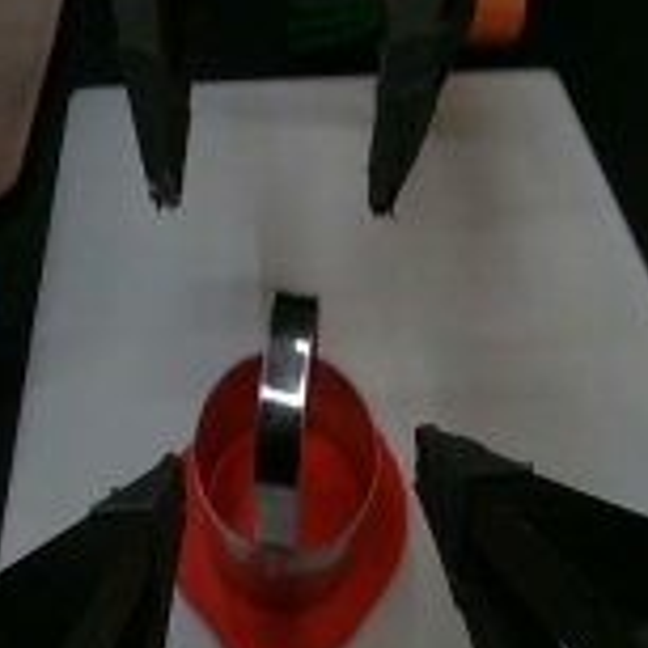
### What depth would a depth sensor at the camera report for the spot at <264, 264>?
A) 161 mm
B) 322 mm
B)

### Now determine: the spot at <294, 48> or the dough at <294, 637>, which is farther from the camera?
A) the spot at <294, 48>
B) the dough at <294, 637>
A)

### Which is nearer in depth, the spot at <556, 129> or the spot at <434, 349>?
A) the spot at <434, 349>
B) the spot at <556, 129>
A)

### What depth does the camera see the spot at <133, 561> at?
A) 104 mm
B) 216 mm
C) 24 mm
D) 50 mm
A)

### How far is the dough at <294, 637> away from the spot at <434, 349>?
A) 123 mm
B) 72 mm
A)

